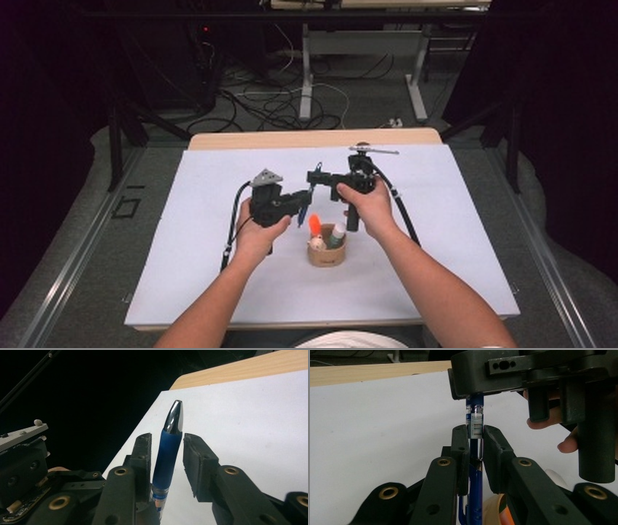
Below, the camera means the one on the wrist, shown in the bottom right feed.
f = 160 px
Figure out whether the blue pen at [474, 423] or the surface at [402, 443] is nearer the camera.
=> The blue pen at [474, 423]
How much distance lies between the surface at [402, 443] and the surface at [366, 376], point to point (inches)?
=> 8.6 inches
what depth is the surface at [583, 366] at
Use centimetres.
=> 8.2 centimetres
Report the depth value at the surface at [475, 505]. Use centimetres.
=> 9.0 centimetres
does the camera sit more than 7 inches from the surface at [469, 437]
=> No
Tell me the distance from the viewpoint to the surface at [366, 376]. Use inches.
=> 13.8 inches
